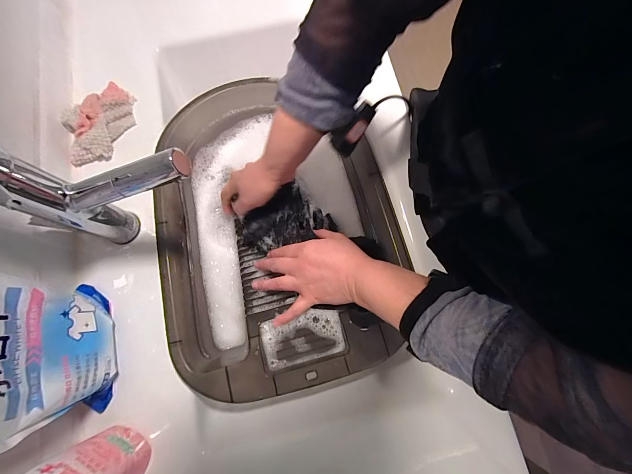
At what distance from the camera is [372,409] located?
38.8cm

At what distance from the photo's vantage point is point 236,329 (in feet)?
1.50

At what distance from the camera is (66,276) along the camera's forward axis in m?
0.40

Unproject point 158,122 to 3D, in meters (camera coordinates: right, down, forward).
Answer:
(-0.369, -0.266, 0.717)

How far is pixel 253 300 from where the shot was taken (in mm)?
426

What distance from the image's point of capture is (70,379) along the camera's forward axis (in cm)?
32.0

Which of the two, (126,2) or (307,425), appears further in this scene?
(126,2)

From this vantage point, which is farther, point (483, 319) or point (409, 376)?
point (409, 376)

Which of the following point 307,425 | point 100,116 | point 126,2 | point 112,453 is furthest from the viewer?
point 126,2

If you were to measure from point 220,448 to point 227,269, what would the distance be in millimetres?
231

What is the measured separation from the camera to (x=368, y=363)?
0.38 metres

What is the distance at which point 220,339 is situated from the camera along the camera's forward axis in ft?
1.49

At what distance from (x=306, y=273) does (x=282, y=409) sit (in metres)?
0.18

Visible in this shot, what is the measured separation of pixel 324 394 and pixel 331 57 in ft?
1.31

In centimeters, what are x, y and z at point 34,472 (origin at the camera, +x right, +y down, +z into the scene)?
(-24.0, 20.1, 26.2)

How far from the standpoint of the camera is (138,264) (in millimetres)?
422

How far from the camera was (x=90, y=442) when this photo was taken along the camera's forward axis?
0.32 meters

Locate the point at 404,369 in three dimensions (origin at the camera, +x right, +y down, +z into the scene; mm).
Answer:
(118, 177, 409)

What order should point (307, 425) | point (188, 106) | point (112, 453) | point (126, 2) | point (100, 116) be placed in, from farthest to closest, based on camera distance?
point (126, 2), point (188, 106), point (100, 116), point (307, 425), point (112, 453)

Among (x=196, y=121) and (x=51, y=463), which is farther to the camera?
(x=196, y=121)

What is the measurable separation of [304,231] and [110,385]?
0.31m

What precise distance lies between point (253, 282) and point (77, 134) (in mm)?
334

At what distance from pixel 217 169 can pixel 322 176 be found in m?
0.19
